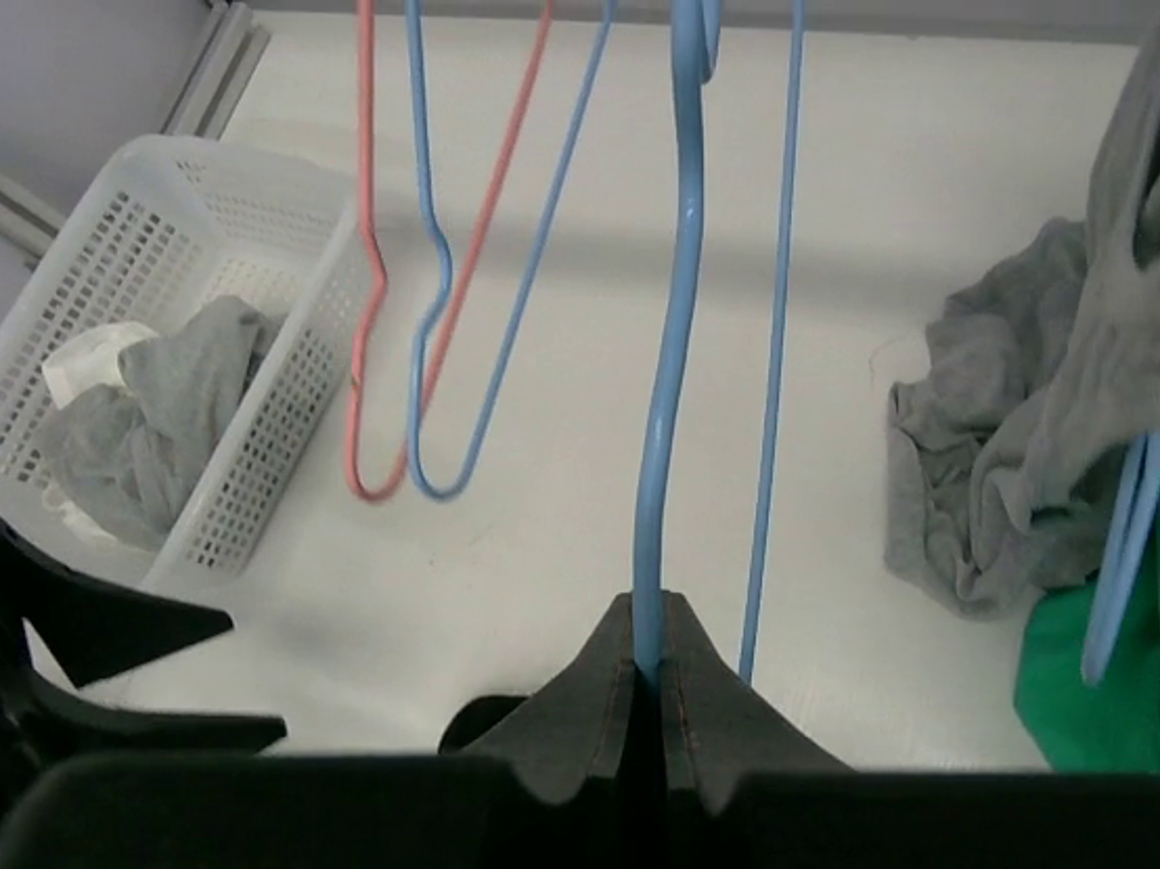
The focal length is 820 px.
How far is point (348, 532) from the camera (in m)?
0.622
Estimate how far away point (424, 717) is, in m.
0.561
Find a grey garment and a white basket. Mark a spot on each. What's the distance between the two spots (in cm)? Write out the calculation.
Grey garment: pixel (124, 451), depth ≈ 59.6 cm
White basket: pixel (185, 220), depth ≈ 71.0 cm
Gap across the image ≈ 21.2 cm
Depth gap = 71.0 − 59.6 = 11.4 cm
Distance = √(gap across the image² + depth gap²) = √(21.2² + 11.4²) = 24.1 cm
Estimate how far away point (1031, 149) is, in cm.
58.5
